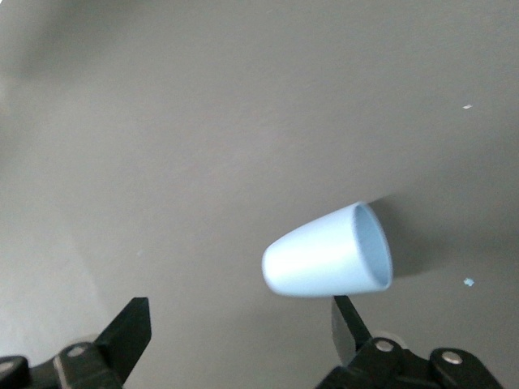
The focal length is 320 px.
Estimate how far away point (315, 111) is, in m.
0.316
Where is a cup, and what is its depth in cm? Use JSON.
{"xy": [336, 255], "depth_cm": 25.6}
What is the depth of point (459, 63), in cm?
25.7
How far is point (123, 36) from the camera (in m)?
0.411
